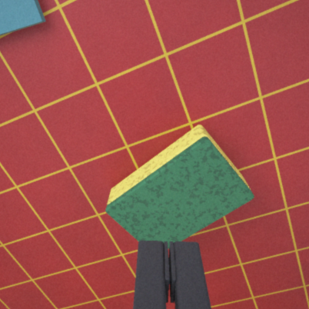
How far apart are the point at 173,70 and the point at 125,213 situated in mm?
100

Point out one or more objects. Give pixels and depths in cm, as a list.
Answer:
- sponge (179, 191): 16.7 cm

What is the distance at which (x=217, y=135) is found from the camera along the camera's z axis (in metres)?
0.178

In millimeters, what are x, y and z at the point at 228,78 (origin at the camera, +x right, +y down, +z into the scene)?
(47, -48, 161)

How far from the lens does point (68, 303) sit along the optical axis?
262mm

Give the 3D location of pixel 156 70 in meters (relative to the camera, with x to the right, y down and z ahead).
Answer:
(0.001, -0.054, 0.159)

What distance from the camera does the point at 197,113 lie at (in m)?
0.171

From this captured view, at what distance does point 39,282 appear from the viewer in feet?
0.815

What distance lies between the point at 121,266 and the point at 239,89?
18.4 centimetres

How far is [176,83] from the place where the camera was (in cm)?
16.3

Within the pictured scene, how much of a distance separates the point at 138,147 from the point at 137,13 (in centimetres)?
8.6

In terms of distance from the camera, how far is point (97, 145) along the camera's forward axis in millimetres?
183

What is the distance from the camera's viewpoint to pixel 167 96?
166 millimetres

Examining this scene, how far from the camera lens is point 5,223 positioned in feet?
0.708
